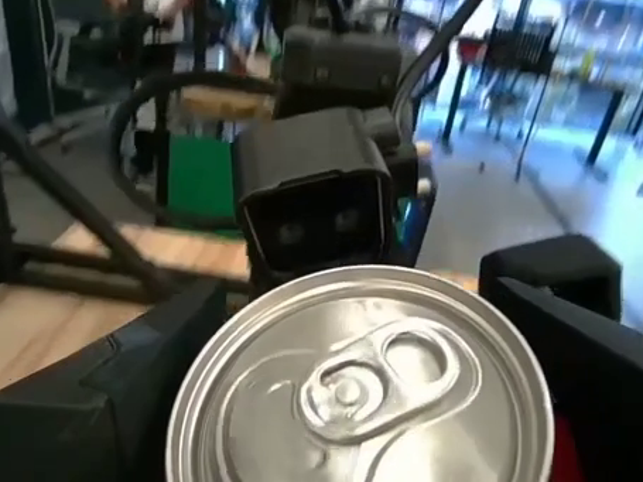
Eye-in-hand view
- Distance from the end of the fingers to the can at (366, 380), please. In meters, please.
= 0.040
